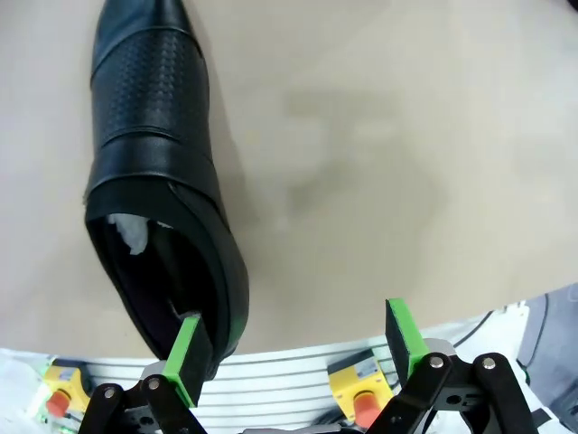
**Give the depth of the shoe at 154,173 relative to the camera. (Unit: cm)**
It's roughly 14.3cm from the lens.

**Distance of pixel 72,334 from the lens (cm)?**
The depth is 26.8cm.

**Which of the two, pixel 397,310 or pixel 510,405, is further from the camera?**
Pixel 397,310, it's more distant.

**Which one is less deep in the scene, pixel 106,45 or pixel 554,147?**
Pretty sure it's pixel 106,45.

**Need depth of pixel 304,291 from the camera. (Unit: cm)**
25.9cm or so.

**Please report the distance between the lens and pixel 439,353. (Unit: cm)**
That's 9.5cm.

